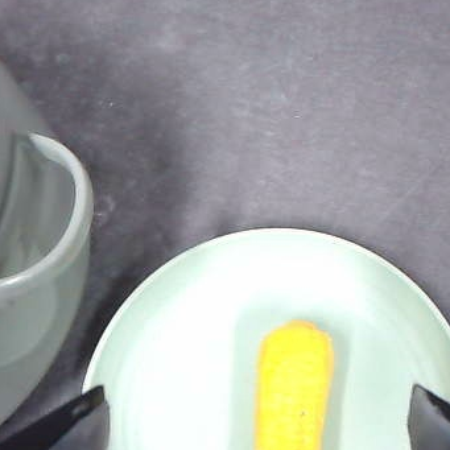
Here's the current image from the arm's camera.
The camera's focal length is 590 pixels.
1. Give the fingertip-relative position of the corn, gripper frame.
Right 0.6 in; down 3.7 in; forward 4.8 in
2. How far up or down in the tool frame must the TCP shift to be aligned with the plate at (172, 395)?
Down 4.0 in
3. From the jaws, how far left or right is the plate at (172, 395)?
Left 1.9 in
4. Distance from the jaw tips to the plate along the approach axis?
6.6 in
